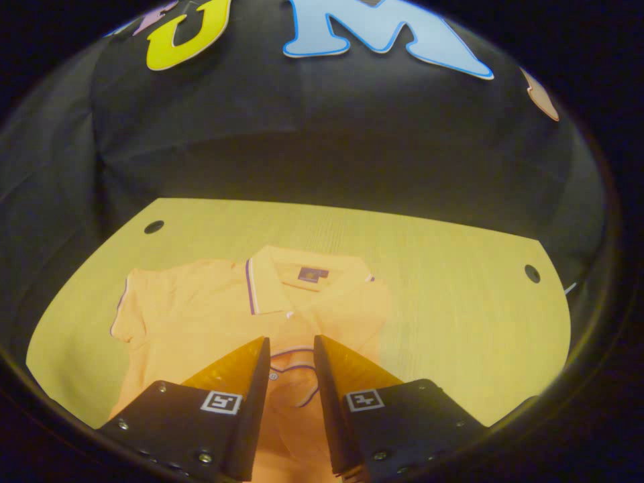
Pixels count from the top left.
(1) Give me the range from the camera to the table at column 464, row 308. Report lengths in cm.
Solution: 24.7cm, roughly.
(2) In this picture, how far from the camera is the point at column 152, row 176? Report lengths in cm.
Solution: The depth is 49.0cm.
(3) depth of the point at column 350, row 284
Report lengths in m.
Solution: Roughly 0.290m.
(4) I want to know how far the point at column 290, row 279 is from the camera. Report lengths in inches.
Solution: Estimated at 11.5in.
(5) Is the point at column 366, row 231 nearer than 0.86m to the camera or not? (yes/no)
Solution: Yes.
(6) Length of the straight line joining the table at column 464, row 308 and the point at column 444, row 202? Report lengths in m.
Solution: ~0.253m
